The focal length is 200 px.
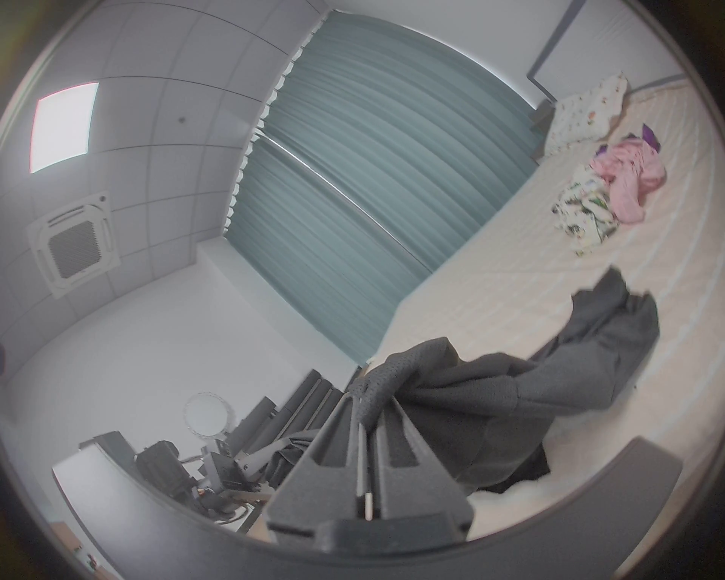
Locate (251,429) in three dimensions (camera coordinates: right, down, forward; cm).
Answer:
(-103.9, 130.3, 145.0)

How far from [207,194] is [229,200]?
1.320 feet

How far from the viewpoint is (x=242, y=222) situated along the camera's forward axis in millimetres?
2356

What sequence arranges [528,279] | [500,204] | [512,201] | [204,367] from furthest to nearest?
[204,367] → [500,204] → [512,201] → [528,279]

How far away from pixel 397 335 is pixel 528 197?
3.416ft

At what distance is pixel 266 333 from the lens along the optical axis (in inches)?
91.29

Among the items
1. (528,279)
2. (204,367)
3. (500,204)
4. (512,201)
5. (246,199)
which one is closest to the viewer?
(528,279)

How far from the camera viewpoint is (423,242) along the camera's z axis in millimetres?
1693

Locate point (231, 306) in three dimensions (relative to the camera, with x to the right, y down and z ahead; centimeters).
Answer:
(-178.5, 22.3, 236.3)

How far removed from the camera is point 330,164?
166.1 cm

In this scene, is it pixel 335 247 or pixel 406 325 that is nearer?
pixel 406 325

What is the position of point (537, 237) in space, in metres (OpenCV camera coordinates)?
(0.588, -0.177, 0.508)

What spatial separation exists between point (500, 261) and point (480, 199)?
1.054m

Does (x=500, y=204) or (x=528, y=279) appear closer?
(x=528, y=279)

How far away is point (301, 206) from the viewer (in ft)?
6.429

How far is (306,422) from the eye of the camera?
179.8cm

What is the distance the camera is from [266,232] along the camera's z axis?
89.64 inches

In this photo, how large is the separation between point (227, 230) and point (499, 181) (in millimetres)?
3402

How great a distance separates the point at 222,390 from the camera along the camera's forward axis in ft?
5.694

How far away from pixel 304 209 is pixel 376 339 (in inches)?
68.00

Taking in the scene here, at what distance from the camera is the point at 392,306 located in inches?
82.51

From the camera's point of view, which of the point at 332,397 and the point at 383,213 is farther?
the point at 332,397

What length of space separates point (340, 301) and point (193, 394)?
1993 mm
